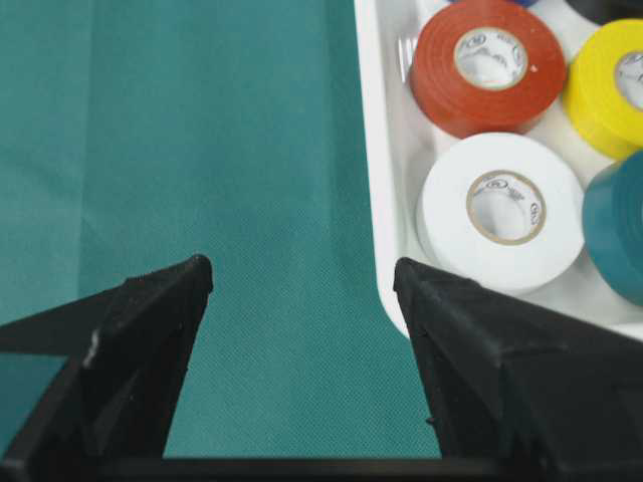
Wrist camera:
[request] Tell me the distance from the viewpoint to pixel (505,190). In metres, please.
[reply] I'd estimate 0.317 m.
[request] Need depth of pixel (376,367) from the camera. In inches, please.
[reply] Roughly 11.5 in.
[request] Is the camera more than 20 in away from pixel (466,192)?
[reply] No
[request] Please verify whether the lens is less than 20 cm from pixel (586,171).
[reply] No
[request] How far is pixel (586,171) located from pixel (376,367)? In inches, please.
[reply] Looks like 5.8 in.
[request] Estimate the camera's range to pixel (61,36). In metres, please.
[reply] Approximately 0.340 m.
